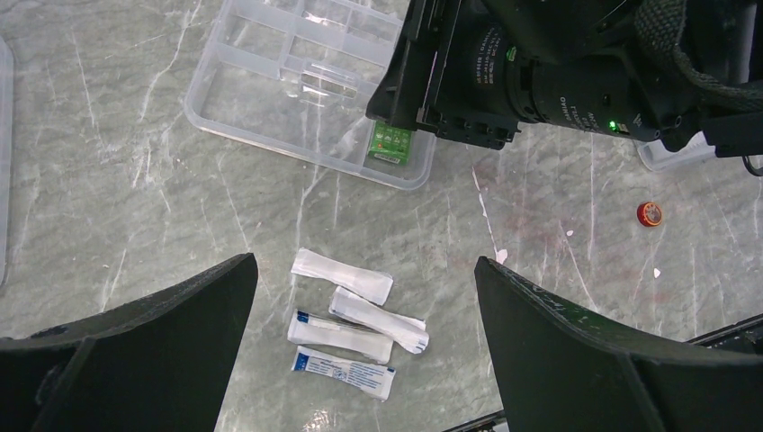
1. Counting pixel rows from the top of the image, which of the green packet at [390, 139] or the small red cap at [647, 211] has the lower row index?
The green packet
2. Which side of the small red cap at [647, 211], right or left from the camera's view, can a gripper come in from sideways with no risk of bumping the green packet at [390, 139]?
Right
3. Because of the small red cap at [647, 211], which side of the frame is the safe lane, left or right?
Left
